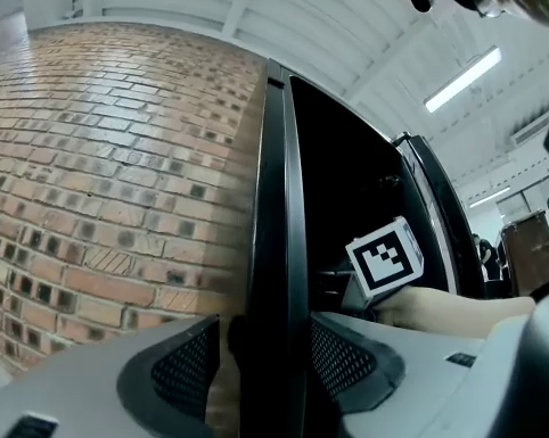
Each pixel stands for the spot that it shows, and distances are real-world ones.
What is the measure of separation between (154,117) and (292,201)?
2.160ft

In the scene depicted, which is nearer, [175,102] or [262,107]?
[262,107]

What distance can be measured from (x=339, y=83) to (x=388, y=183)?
6.556ft

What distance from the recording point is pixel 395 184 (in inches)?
13.22

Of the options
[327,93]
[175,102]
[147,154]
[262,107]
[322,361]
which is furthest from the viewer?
[175,102]

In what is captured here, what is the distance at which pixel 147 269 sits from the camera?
0.331m

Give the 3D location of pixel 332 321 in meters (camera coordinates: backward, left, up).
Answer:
(-0.091, -0.035, -0.061)

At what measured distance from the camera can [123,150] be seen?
39.0 centimetres

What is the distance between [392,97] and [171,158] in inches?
98.73

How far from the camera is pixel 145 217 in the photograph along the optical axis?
36.8cm

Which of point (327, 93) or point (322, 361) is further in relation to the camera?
point (327, 93)

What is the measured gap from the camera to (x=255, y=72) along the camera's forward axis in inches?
35.93

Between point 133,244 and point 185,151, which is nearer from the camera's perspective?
point 133,244

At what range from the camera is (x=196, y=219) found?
1.420 ft

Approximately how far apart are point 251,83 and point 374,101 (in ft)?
5.828

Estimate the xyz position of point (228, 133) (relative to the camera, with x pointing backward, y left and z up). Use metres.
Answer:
(-0.598, 0.171, 0.324)

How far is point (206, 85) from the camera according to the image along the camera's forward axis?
0.655 metres

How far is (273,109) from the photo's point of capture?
0.151 metres

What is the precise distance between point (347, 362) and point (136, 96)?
0.883 meters

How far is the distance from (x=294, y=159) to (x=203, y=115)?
0.637m

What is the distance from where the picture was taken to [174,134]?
0.491 m

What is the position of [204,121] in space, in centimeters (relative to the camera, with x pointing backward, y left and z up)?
(-56.9, 25.9, 37.1)

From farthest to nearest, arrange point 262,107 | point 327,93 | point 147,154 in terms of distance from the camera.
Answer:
1. point 147,154
2. point 327,93
3. point 262,107
